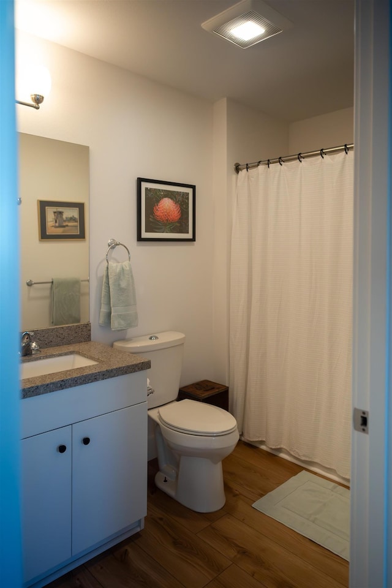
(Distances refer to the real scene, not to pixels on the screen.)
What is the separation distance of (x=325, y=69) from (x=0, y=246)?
8.30 ft

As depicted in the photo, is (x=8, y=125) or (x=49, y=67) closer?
(x=8, y=125)

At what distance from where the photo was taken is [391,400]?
100cm

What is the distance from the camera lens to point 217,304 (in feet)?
10.2

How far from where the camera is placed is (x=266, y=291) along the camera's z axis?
2.79 metres

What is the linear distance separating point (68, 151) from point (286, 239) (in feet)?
4.64

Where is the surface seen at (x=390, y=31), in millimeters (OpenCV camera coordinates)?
(463, -625, 981)

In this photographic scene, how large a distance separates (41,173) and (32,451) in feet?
4.33

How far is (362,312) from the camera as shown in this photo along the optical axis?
1.02 meters

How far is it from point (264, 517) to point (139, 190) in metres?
1.96

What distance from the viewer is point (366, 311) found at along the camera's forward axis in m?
1.02

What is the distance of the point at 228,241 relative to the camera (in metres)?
2.98

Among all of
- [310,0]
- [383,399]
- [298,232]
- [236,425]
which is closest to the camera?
[383,399]

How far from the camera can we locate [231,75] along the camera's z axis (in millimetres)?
2533

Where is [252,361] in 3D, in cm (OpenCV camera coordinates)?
(39, 47, 288)

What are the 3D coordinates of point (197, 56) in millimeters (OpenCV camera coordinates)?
(8, -1316, 2279)

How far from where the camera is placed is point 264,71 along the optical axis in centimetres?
248

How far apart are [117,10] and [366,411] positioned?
190 cm

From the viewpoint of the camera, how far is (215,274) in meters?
3.11

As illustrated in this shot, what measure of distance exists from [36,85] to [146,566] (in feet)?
7.33

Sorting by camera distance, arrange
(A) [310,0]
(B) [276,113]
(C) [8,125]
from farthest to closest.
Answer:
(B) [276,113] > (A) [310,0] > (C) [8,125]

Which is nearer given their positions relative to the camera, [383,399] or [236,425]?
[383,399]

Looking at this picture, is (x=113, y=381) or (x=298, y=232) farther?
(x=298, y=232)
